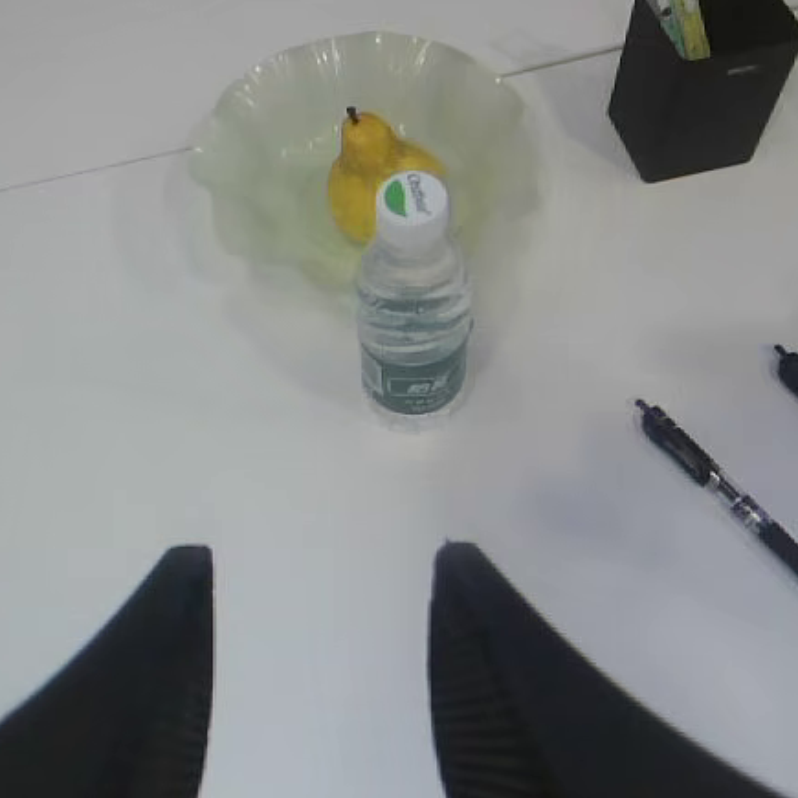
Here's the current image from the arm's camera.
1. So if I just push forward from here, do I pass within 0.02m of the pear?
No
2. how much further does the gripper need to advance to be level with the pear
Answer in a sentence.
Along where the gripper points, the separation between its tips and the pear is 0.448m.
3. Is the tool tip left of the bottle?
Yes
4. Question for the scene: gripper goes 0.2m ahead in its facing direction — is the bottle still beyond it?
Yes
